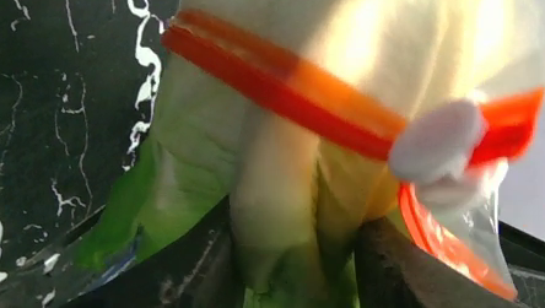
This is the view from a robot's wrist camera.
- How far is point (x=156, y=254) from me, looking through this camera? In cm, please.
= 9.7
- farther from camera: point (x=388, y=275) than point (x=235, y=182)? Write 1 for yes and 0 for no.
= 0
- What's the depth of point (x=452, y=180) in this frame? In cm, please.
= 12.4
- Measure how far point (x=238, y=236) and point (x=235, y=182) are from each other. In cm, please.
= 1.2
